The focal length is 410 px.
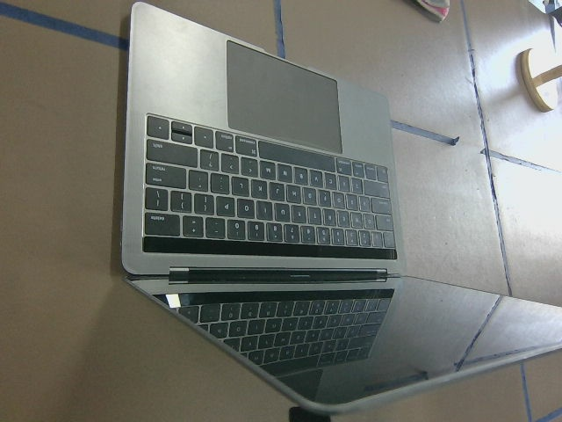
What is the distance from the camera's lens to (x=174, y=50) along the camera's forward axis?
1.102 feet

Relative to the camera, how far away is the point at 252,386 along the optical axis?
32.7cm

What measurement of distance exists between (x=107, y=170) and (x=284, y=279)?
6.58 inches

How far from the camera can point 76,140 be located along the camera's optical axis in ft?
0.935

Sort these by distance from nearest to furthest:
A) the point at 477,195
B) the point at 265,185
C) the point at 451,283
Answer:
1. the point at 265,185
2. the point at 451,283
3. the point at 477,195

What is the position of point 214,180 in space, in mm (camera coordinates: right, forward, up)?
(-54, 334, 27)

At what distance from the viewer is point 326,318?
24.5 centimetres

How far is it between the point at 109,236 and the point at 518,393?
22.52 inches

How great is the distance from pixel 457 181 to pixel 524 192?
207mm

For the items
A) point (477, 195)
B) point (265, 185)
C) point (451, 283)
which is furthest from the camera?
point (477, 195)

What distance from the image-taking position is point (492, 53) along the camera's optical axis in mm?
732

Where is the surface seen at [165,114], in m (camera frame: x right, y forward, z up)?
(-0.091, 0.320, 0.077)

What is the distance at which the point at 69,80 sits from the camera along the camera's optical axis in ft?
0.953

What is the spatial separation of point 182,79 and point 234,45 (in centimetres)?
7.2

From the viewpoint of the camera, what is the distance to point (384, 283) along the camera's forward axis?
1.362ft

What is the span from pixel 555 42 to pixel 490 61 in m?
0.398

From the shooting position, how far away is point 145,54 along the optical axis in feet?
1.047

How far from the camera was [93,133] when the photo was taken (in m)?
0.293

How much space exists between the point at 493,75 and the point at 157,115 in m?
0.641

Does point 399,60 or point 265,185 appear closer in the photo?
point 265,185

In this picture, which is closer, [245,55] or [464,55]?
[245,55]

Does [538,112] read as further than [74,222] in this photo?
Yes

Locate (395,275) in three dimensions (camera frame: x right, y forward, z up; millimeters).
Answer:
(125, 448, -68)
